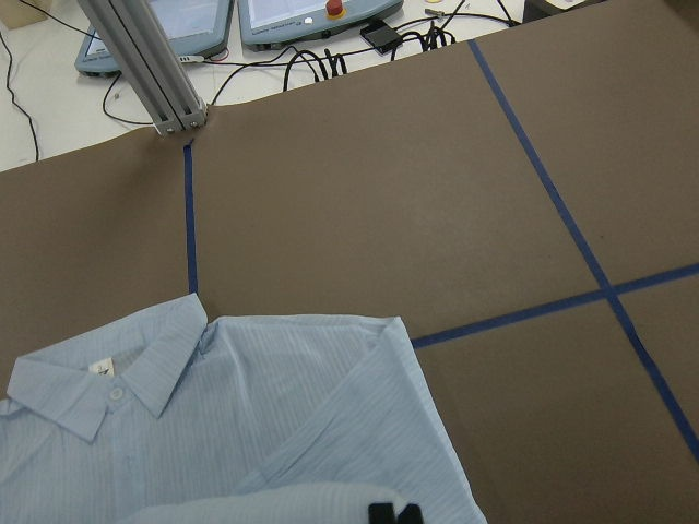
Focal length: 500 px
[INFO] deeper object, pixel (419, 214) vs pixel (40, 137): Pixel (40, 137)
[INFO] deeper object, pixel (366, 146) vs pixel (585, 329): Pixel (366, 146)
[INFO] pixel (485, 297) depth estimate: 18.9 inches
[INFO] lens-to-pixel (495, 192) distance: 21.4 inches
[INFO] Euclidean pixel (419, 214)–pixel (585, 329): 7.8 inches
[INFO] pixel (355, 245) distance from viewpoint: 21.2 inches
